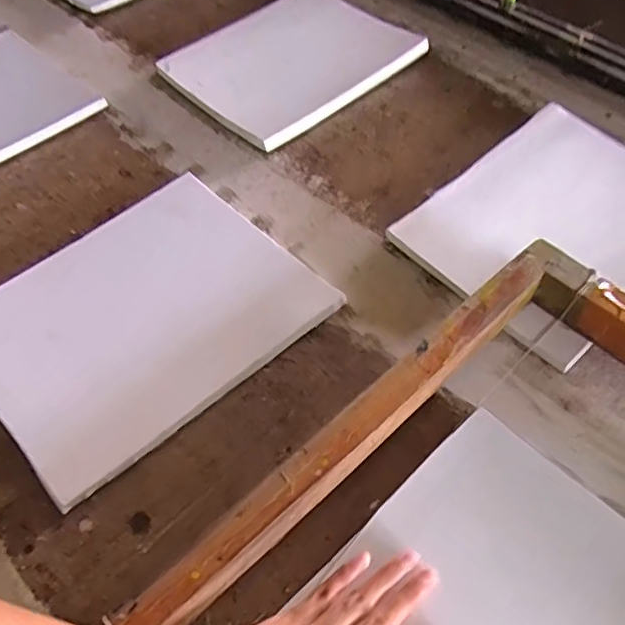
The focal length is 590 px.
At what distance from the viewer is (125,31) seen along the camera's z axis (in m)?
0.809

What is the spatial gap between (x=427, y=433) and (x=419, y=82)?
471mm

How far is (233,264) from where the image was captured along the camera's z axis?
53.5 cm

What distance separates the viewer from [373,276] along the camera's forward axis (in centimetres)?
54.0

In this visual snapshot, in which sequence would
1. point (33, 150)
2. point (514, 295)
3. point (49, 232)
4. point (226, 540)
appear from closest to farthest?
point (226, 540) < point (514, 295) < point (49, 232) < point (33, 150)

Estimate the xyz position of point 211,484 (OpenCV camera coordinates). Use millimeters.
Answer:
(-75, 129, 437)

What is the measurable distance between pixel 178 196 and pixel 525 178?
34.6 centimetres

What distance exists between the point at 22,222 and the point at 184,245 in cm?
16.8

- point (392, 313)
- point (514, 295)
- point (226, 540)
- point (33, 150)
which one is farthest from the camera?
point (33, 150)

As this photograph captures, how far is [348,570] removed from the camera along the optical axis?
367mm

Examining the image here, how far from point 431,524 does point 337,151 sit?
0.417m

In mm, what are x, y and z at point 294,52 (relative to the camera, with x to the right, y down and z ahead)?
(-22, -325, 748)

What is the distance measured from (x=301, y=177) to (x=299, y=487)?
35.8 centimetres

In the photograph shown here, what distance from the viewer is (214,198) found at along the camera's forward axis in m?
0.582

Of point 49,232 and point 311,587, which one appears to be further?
point 49,232

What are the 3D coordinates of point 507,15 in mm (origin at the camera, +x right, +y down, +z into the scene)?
(248, -378, 757)

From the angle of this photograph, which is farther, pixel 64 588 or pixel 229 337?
pixel 229 337

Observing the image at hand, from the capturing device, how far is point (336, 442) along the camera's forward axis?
0.392 metres

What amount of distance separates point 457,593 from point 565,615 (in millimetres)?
66

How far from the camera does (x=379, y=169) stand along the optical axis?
2.064 feet

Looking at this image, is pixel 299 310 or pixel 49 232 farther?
pixel 49 232

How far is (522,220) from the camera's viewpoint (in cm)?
56.3

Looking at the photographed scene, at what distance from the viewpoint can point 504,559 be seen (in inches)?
14.91
